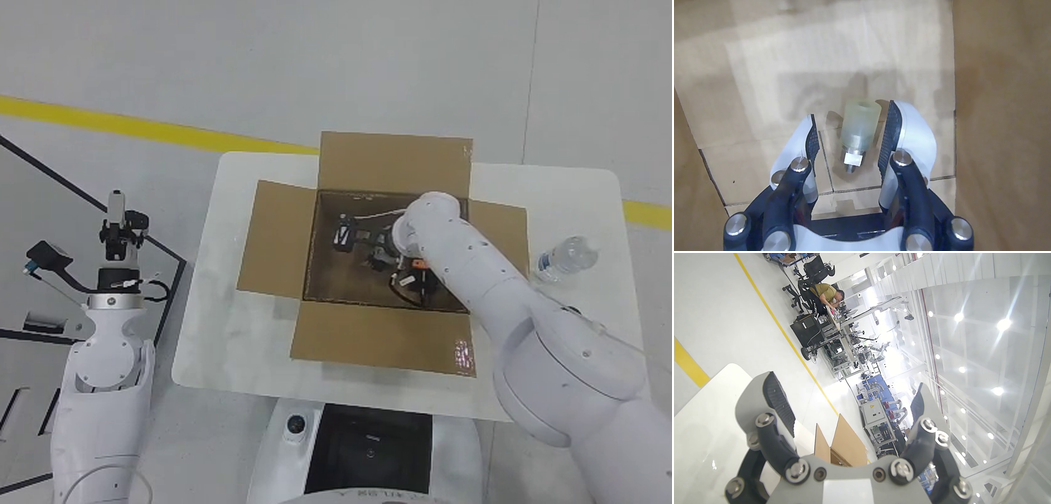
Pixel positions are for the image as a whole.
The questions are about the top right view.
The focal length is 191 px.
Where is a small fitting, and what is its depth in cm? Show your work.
Location: (858, 137)
Edge pixels: (841, 130), (873, 137)
Size in the image = sqrt((873 - 841)**2 + (137 - 130)**2) = 33 px
True size ~ 2.4 cm
Distance from the camera = focal length * true size / size in the image = 191 * 2.4 / 33 = 13.9 cm
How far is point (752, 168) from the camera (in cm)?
17.0
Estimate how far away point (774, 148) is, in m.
0.16
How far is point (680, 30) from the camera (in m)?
0.14
